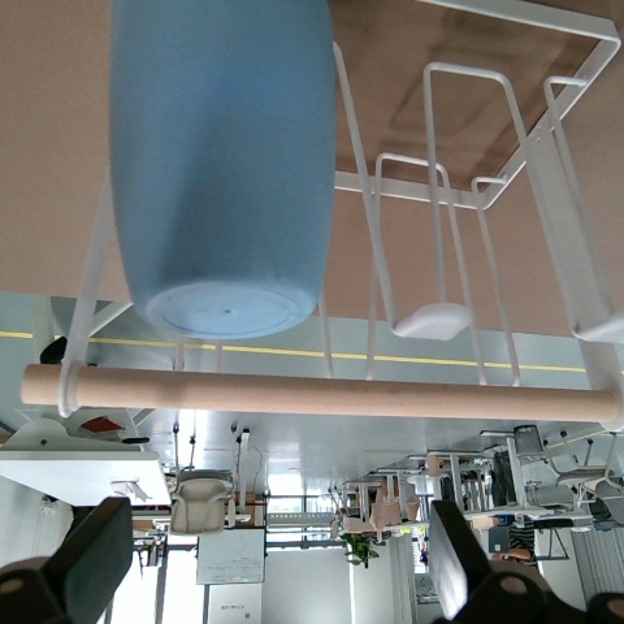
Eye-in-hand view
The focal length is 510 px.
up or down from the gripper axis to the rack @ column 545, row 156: up
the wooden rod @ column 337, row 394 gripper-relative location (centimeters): right by 2, up by 3, forward by 4
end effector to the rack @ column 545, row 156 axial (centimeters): 13
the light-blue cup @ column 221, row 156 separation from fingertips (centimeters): 11
